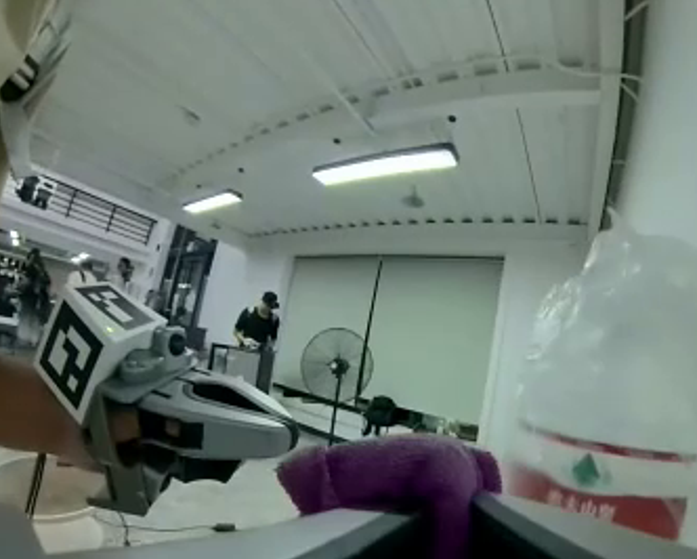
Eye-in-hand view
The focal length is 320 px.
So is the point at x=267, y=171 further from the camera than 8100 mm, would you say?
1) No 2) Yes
1
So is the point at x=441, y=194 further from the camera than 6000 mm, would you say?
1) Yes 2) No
2
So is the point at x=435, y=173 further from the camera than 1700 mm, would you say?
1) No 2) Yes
2
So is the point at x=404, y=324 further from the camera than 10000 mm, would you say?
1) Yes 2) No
2
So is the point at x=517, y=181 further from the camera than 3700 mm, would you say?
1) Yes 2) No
2
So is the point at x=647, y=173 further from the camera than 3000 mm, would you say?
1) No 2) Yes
1
